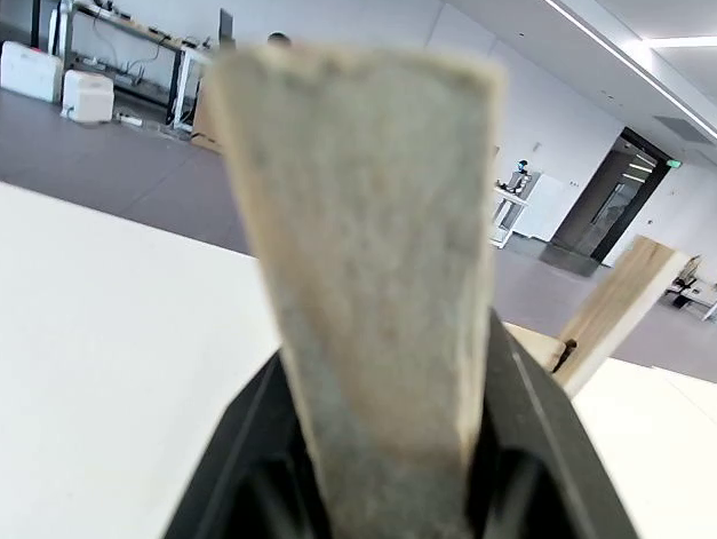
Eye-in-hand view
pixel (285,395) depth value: 2.4 in
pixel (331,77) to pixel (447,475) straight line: 2.4 in
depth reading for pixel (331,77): 1.7 in
